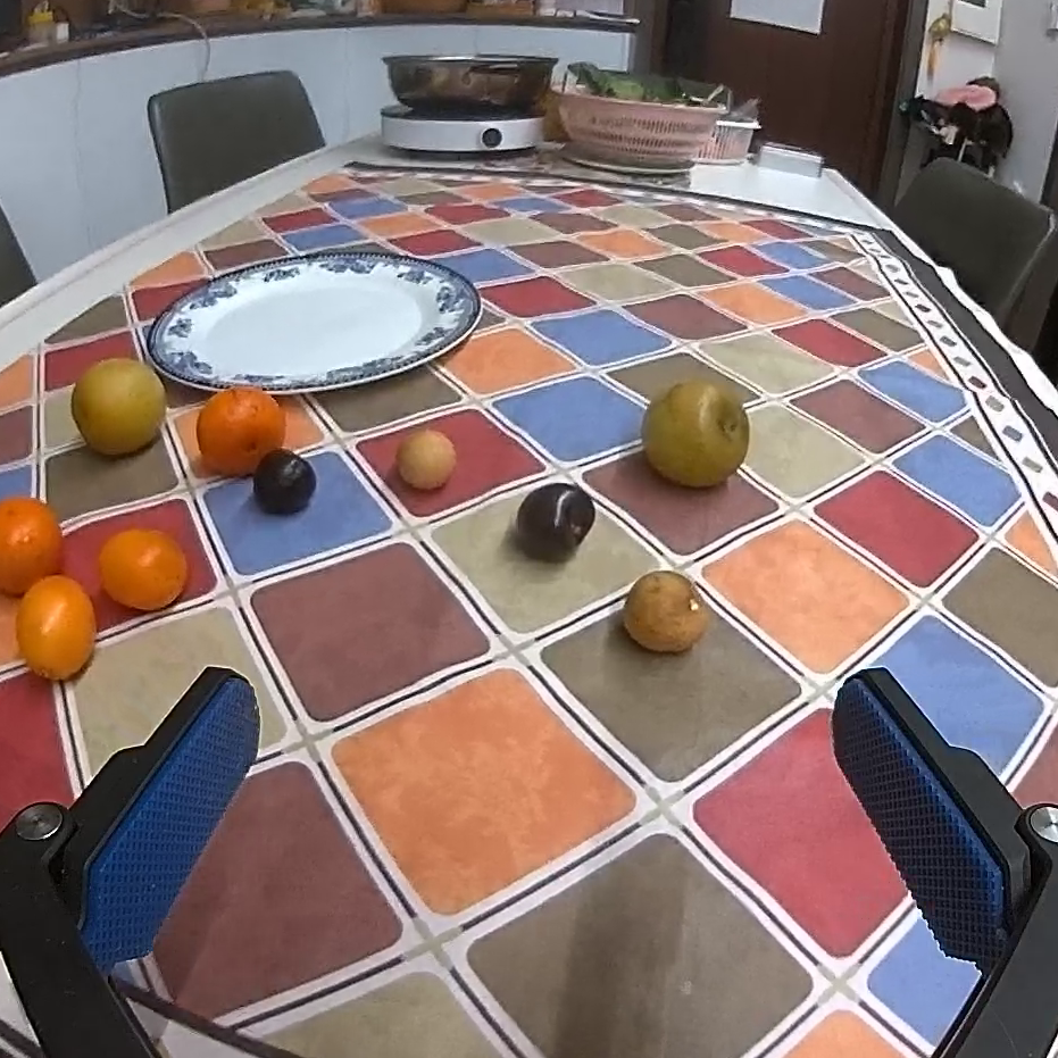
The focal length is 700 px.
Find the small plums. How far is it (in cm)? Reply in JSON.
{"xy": [556, 522], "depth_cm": 26.0}
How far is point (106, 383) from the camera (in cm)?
28.6
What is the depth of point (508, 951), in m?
0.15
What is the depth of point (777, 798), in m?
0.19
